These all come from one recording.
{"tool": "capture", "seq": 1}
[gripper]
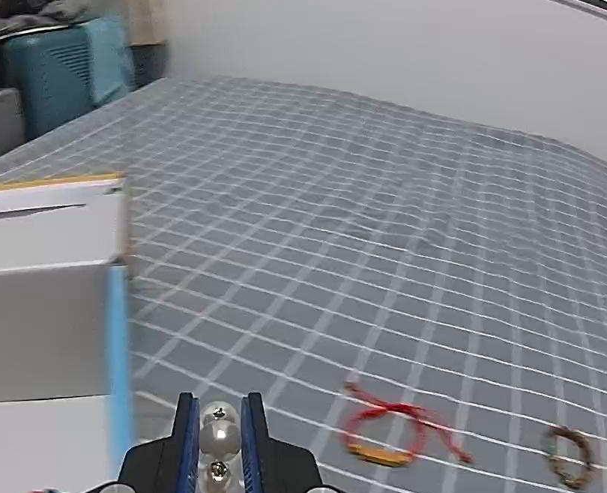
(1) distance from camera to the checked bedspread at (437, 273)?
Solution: The checked bedspread at (437, 273) appears at a camera distance of 56.5 cm.
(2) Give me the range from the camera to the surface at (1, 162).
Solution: Seen from the camera, the surface at (1, 162) lies at a depth of 74.6 cm.
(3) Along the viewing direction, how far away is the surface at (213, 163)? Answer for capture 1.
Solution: The surface at (213, 163) appears at a camera distance of 81.6 cm.
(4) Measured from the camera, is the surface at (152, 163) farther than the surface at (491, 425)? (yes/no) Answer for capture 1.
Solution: yes
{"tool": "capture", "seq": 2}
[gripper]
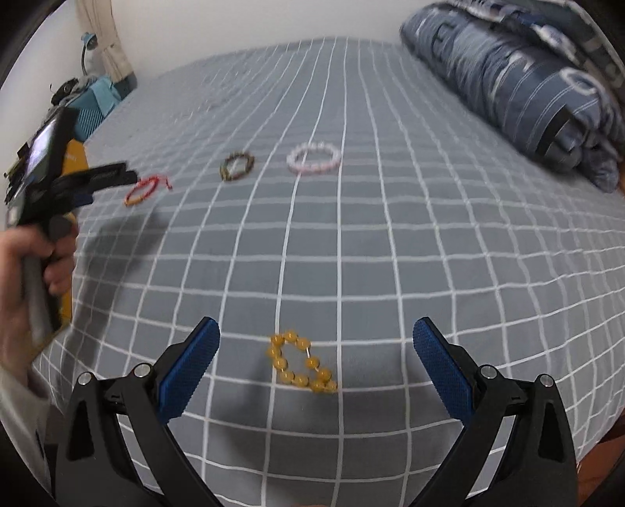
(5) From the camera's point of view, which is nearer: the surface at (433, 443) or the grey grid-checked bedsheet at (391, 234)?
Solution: In this photo, of the surface at (433, 443) and the grey grid-checked bedsheet at (391, 234), the one closer to the camera is the surface at (433, 443).
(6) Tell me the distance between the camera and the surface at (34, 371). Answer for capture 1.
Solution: The distance from the camera to the surface at (34, 371) is 28.2 cm.
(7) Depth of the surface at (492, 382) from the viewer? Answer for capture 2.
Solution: Seen from the camera, the surface at (492, 382) lies at a depth of 5.6 cm.
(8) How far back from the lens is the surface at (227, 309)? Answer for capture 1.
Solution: The camera depth at the surface at (227, 309) is 44.1 cm.
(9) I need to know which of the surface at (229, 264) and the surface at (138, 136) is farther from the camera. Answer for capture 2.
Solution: Comparing how far the surface at (229, 264) and the surface at (138, 136) are from the camera, the farther is the surface at (138, 136).
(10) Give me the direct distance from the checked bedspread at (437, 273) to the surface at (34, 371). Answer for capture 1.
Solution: distance from the checked bedspread at (437, 273) to the surface at (34, 371) is roughly 46.2 cm
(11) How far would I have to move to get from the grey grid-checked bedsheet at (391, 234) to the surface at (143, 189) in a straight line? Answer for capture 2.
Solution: distance from the grey grid-checked bedsheet at (391, 234) to the surface at (143, 189) is roughly 37.5 cm
